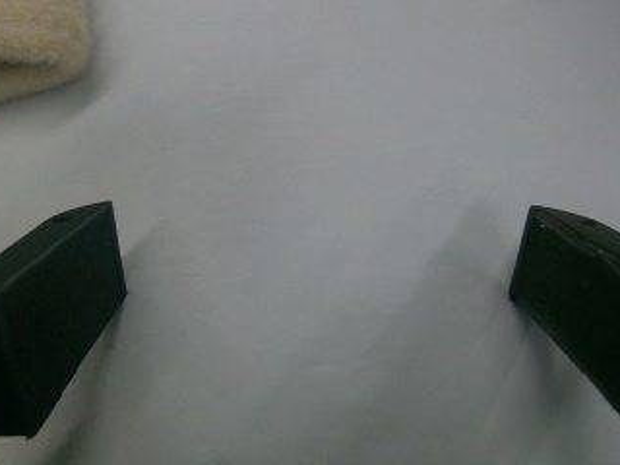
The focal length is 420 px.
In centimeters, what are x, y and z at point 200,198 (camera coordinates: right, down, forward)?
(-2.8, -0.9, 10.6)

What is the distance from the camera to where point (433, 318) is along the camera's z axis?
0.321 ft

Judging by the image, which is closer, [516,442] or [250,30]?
[516,442]

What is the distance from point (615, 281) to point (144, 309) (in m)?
0.089

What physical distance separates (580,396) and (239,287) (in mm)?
78

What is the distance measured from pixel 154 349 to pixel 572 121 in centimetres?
12.9

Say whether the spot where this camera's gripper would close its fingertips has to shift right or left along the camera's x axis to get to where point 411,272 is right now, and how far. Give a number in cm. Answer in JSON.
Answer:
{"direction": "right", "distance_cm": 2.0}

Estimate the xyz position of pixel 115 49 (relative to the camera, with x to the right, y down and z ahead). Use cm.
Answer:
(-6.0, -5.6, 12.5)

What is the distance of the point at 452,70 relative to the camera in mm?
130

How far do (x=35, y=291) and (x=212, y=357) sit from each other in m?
0.040

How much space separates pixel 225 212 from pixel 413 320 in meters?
0.052

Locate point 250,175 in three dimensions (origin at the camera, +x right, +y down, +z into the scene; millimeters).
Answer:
(-16, -15, 110)

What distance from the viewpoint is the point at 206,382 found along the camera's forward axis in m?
0.088

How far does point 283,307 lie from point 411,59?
87 millimetres

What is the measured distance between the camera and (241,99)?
0.120m

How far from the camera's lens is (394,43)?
133mm

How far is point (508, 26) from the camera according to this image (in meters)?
0.140

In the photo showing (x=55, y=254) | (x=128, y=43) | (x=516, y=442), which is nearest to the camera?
(x=55, y=254)

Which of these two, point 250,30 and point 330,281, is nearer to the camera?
point 330,281

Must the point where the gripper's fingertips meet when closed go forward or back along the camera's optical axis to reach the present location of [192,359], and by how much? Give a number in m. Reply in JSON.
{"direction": "back", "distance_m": 0.022}

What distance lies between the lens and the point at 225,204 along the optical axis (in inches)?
4.18

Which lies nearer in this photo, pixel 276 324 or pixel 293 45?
pixel 276 324

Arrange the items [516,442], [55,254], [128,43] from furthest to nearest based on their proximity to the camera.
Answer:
[128,43]
[516,442]
[55,254]

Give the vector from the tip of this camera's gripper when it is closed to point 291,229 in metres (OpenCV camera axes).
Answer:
(-0.009, -0.003, -0.007)

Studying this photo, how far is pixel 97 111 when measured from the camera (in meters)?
0.115

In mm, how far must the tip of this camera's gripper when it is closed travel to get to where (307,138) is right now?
29

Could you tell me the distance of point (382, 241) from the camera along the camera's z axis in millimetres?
105
